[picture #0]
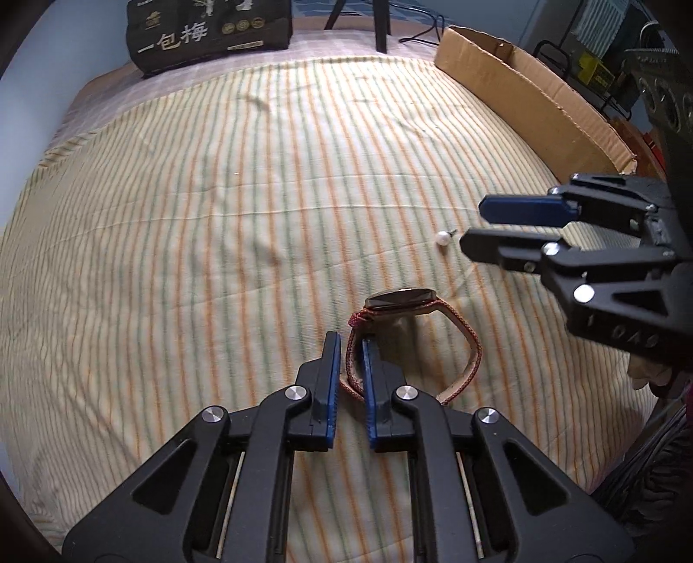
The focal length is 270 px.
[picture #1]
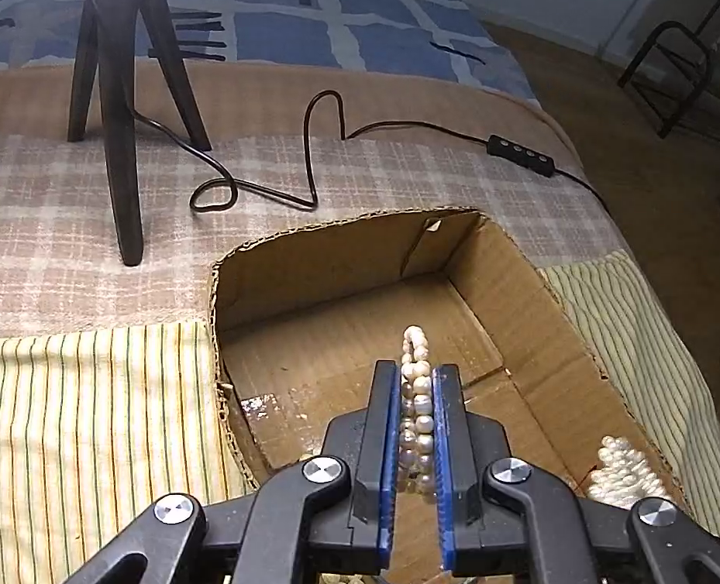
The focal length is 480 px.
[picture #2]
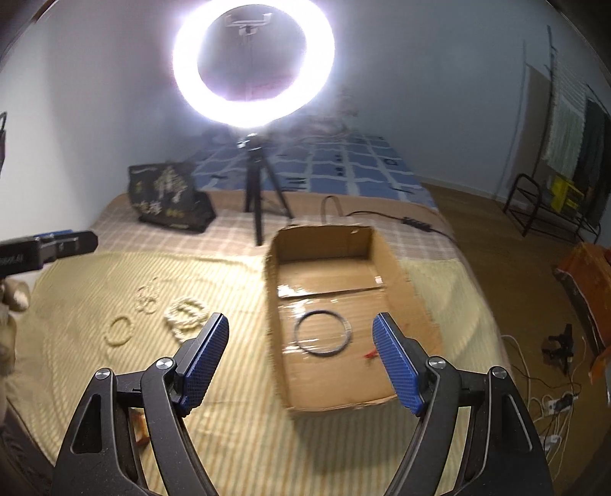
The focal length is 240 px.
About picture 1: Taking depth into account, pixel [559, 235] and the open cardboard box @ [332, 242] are 23 cm apart.
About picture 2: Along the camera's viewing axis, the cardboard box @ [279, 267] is 37 cm out.
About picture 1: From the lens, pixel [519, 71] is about 59 cm away.
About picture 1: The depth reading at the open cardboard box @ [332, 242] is 24 cm.
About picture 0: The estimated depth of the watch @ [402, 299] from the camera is 11 cm.
